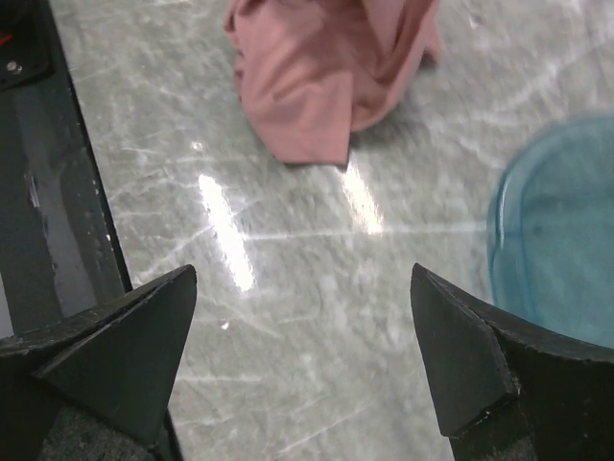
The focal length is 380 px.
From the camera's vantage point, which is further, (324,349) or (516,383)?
(324,349)

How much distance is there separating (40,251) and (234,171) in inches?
8.28

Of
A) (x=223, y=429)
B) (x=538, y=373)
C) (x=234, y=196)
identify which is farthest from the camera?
(x=234, y=196)

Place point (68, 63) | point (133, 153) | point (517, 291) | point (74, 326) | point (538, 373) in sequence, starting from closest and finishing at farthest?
point (538, 373) → point (74, 326) → point (517, 291) → point (133, 153) → point (68, 63)

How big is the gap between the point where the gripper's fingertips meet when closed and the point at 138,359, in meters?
0.07

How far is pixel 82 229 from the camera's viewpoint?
1.234 ft

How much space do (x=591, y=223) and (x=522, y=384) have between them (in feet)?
1.07

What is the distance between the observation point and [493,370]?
0.259 feet

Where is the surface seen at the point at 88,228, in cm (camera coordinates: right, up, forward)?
(-22.7, 0.0, 37.6)

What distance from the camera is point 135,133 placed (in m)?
0.40

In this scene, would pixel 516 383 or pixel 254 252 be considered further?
pixel 254 252

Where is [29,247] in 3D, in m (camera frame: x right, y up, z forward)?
(-0.287, -0.019, 0.376)

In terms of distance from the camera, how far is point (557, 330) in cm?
30.7

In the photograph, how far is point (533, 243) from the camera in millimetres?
324

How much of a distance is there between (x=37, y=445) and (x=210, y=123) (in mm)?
355

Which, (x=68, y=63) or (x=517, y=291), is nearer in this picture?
(x=517, y=291)

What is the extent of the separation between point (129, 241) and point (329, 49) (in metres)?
0.27

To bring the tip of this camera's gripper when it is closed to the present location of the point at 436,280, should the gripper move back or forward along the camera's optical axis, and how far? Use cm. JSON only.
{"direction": "back", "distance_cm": 2.7}

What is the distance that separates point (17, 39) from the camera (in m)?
0.43

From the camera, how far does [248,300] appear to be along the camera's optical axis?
1.125 ft

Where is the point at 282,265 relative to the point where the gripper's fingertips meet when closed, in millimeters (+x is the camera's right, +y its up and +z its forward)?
(-24, -15, 197)

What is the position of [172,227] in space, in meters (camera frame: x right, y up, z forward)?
(-0.139, 0.001, 0.368)

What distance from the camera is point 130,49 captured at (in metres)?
0.42

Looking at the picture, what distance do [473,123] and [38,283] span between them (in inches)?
17.64

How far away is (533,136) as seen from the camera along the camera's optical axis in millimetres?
344

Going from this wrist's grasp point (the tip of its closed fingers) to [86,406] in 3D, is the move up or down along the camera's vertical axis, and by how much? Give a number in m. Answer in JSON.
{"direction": "down", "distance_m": 0.020}

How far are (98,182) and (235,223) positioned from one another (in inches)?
6.17
